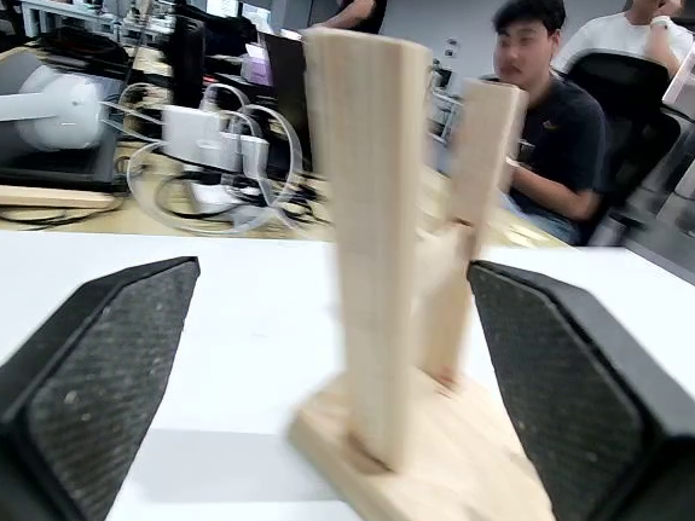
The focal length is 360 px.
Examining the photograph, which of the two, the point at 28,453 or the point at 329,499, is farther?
the point at 329,499

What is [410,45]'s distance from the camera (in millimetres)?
105

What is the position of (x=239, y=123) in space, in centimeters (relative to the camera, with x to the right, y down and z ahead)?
(-15.8, -20.0, 53.2)

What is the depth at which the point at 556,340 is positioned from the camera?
0.211 ft

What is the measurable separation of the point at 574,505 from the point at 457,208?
196mm

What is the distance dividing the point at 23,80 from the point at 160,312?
51.8cm

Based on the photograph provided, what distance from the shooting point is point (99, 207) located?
428mm

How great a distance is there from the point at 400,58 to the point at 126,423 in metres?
0.112

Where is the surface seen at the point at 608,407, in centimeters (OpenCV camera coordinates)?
(3.7, 2.1, 5.4)

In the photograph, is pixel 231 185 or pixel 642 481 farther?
pixel 231 185

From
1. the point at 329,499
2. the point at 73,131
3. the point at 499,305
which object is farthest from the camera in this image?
the point at 73,131

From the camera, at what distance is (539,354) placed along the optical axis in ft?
0.224

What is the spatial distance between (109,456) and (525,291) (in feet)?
0.268

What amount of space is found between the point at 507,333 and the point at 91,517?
0.084m

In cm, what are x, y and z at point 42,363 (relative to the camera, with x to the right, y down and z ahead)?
(-4.3, 1.5, 5.1)

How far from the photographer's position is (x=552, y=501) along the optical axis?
0.065 metres

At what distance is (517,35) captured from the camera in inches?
39.35

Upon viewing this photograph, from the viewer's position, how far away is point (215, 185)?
1.675 ft

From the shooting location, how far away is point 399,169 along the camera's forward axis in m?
0.126

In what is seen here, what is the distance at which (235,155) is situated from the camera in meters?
0.506

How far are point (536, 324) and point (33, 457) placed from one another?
0.081 m

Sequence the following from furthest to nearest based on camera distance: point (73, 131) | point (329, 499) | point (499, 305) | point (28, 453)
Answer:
point (73, 131)
point (329, 499)
point (499, 305)
point (28, 453)

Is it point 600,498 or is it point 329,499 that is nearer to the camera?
point 600,498
